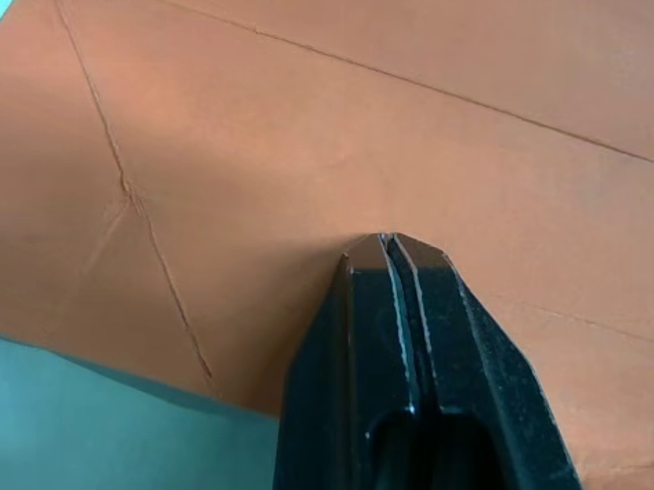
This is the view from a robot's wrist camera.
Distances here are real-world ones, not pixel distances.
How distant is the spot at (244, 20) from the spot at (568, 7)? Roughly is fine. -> About 8 centimetres.
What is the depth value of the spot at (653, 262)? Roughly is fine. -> Approximately 11 centimetres.
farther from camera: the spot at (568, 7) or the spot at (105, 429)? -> The spot at (568, 7), by depth.
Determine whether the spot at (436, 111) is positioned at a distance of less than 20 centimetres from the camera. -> Yes
